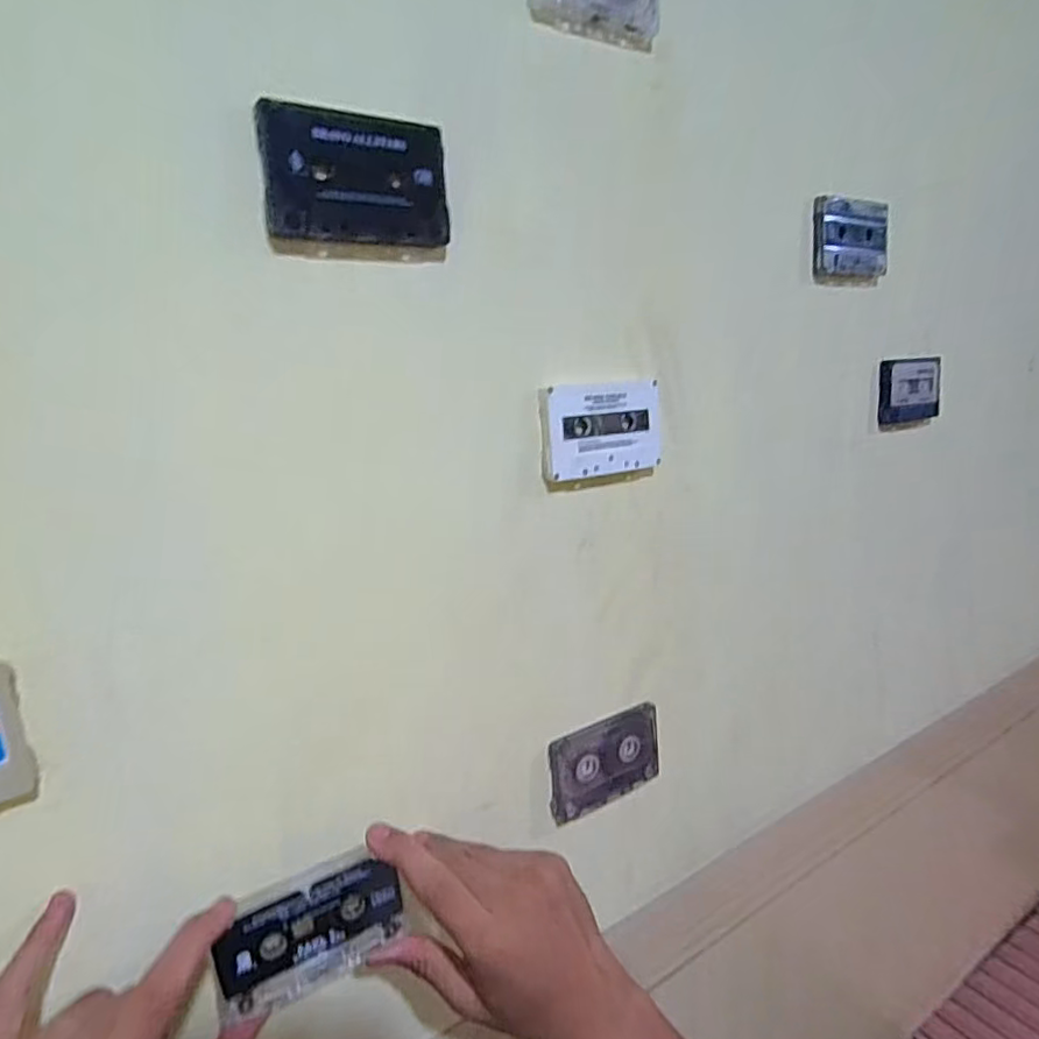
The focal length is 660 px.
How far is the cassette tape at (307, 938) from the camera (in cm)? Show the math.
Opposite edges: (215, 981), (399, 879)
True span ≈ 11.4 cm
Apparent span = sqrt((399 - 215)^2 + (981 - 879)^2) = 210 px
Distance from the camera = focal length * true span / apparent span = 660 * 11.4 / 210 = 35.8 cm
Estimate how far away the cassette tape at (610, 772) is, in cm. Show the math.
Opposite edges: (652, 703), (558, 826)
True span ≈ 12.1 cm
Apparent span = sqrt((652 - 558)^2 + (826 - 703)^2) = 155 px
Distance from the camera = focal length * true span / apparent span = 660 * 12.1 / 155 = 51.5 cm
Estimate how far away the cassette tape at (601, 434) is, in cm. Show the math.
Opposite edges: (541, 434), (660, 434)
True span ≈ 8.6 cm
Apparent span = 660 - 541 = 119 px
Distance from the camera = focal length * true span / apparent span = 660 * 8.6 / 119 = 47.7 cm
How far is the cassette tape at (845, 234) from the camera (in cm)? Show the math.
Opposite edges: (850, 197), (850, 284)
True span ≈ 7.9 cm
Apparent span = 284 - 197 = 87 px
Distance from the camera = focal length * true span / apparent span = 660 * 7.9 / 87 = 59.9 cm
